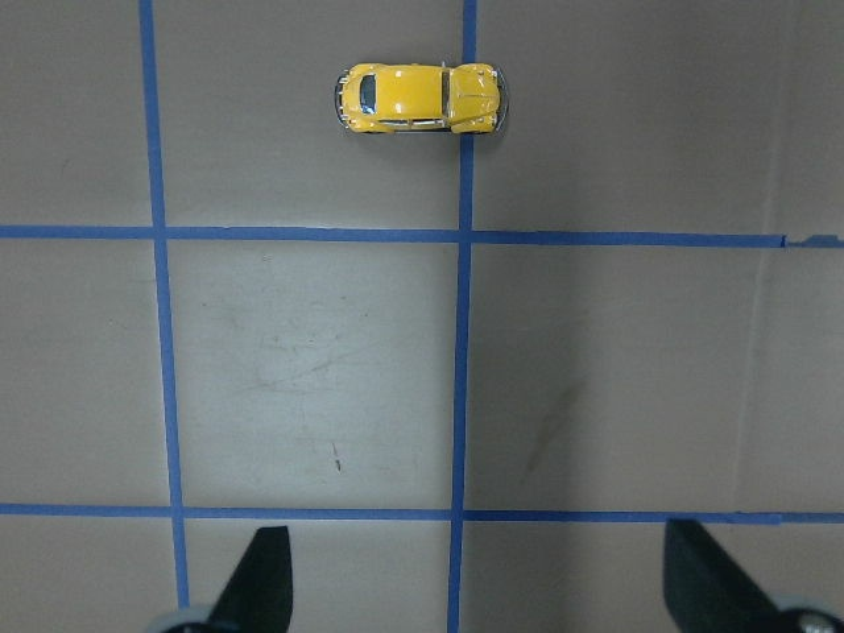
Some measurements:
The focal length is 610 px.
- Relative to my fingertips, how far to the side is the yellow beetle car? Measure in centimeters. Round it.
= 5 to the left
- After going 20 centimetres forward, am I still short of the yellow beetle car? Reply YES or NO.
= YES
